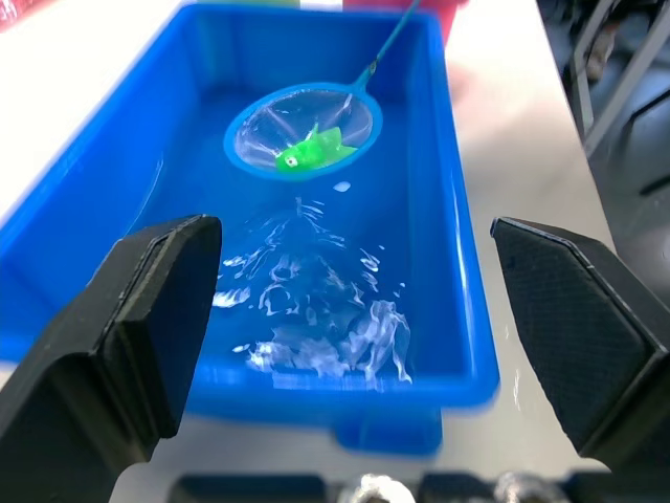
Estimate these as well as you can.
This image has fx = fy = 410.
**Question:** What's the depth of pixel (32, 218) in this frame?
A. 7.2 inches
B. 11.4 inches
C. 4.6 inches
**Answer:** A. 7.2 inches

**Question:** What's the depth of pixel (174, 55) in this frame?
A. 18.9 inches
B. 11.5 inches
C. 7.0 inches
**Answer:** B. 11.5 inches

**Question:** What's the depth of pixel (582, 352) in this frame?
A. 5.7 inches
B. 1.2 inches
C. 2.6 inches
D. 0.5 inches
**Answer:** C. 2.6 inches

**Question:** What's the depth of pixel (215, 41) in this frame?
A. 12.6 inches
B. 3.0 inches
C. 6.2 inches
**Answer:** A. 12.6 inches

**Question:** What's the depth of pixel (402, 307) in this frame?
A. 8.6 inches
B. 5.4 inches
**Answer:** A. 8.6 inches

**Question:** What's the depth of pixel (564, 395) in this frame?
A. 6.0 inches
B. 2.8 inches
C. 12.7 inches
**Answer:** B. 2.8 inches

